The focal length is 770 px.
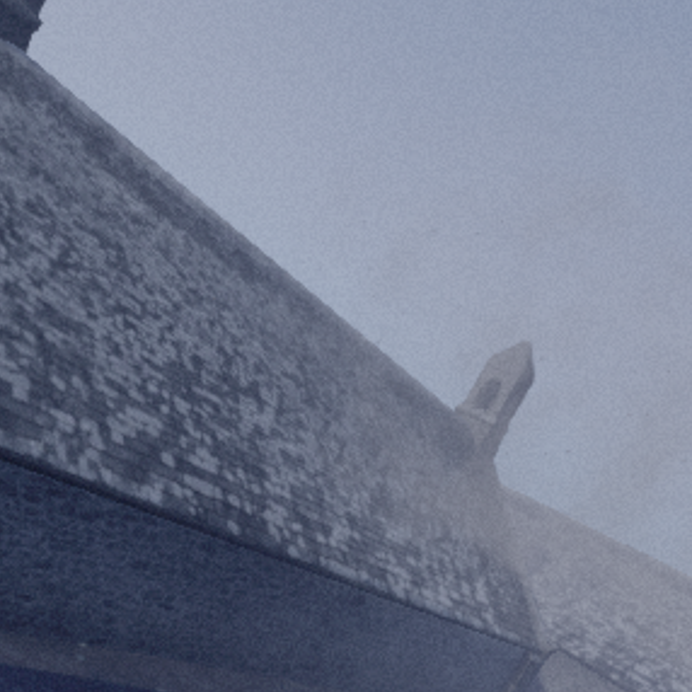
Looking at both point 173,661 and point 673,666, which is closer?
point 173,661

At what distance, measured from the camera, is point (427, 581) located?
2152cm

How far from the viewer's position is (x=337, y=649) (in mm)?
18590

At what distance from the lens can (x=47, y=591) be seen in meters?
12.0

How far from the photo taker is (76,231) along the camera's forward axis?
50.0 feet

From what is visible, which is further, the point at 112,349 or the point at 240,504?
the point at 240,504

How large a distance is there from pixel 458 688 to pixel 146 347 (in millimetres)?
16263

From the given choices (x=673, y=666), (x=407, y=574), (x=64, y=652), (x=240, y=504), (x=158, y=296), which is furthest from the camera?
(x=673, y=666)

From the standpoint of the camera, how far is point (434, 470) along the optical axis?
2595 cm

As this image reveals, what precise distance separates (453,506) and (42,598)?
16.6 meters

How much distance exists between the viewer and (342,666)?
1898 centimetres

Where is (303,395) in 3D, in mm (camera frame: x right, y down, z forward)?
(-1169, 1409, 20176)

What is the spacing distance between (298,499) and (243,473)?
6.63 feet

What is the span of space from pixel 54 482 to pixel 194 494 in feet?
10.1

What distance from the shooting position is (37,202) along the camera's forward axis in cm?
1462

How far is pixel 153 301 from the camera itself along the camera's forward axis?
1632 cm

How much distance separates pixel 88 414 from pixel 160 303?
432 centimetres

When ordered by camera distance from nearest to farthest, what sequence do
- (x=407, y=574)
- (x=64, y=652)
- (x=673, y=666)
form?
(x=64, y=652)
(x=407, y=574)
(x=673, y=666)

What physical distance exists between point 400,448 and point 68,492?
13.7 m

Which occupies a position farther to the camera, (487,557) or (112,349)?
(487,557)

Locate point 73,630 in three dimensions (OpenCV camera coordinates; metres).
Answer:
(-4.84, 5.02, 12.61)

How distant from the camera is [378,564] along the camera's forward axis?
19.4 meters

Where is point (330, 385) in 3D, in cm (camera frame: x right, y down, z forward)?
(-53, 127, 2194)
